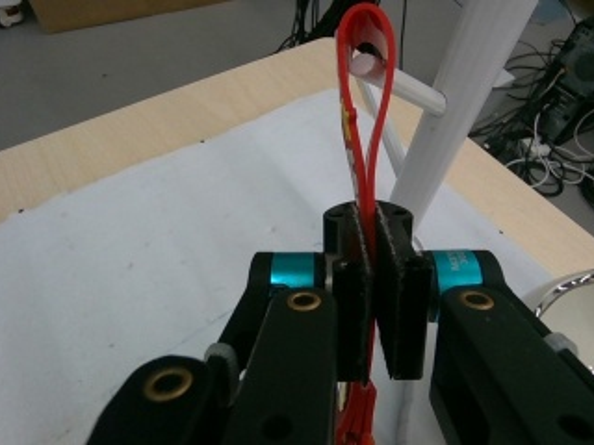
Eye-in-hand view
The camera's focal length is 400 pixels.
- How far does the camera sit from the white stand @ (463, 102)? Use mm. Number only.
= 140
- Which is further into the scene, pixel (82, 117) or pixel (446, 138)?
= pixel (82, 117)
- Identify the one closer to the camera: pixel (45, 314) or pixel (225, 52).
= pixel (45, 314)
- Who is nearer to the camera, pixel (249, 108) or pixel (357, 314)?
= pixel (357, 314)
- Length of the straight line joining pixel (82, 117) and pixel (249, 108)? Use mm. Number only.
= 1039
- Not the pixel distance, the real one: how far is pixel (518, 151) from the white stand @ (463, 102)? Use mm. Number only.
= 1249
- depth from camera for pixel (518, 151)
Use mm. Number only.
= 1205
